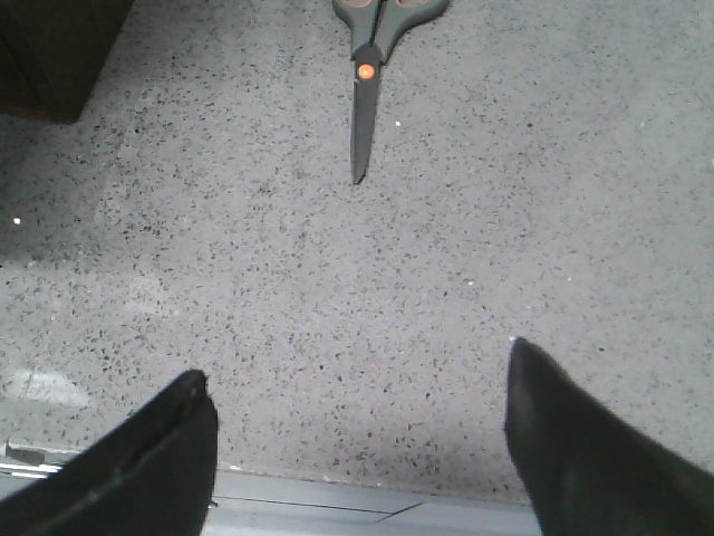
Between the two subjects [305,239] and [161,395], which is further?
[305,239]

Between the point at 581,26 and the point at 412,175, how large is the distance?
0.185 meters

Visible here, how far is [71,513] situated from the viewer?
6.7 centimetres

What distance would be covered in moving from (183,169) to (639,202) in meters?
0.260

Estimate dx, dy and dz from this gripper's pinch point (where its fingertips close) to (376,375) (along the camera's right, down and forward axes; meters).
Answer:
(0.008, 0.025, 0.144)

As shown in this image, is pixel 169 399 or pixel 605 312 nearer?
pixel 169 399

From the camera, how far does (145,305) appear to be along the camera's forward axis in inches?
10.51

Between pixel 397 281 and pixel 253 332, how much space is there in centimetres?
7.7

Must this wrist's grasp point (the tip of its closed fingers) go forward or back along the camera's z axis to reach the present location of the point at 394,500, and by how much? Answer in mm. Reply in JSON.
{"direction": "forward", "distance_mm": 119}

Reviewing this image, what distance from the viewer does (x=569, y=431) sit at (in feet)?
0.286

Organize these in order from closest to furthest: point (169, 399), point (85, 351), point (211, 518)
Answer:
1. point (169, 399)
2. point (211, 518)
3. point (85, 351)

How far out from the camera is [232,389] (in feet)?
0.826

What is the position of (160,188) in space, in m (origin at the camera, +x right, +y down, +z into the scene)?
(-0.105, -0.036, 0.298)

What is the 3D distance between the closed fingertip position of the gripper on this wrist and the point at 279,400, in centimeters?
14.4

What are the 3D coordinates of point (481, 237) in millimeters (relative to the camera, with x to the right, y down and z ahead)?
(70, -10, 300)

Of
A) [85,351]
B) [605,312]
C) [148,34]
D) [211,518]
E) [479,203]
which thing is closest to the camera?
[211,518]

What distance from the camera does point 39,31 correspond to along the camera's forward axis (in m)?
0.267

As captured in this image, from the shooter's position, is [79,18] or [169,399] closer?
[169,399]

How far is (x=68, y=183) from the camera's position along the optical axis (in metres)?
0.295

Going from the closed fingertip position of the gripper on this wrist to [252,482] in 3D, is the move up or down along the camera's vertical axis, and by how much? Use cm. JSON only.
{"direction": "down", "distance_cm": 6.5}

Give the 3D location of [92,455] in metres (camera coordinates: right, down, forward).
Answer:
(-0.039, 0.029, 0.082)

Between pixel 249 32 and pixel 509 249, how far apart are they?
217mm

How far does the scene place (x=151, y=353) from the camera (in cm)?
25.6

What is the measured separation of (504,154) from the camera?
0.329 m

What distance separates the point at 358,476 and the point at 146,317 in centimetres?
12.3

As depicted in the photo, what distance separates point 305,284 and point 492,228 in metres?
0.108

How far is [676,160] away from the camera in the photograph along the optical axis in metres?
0.337
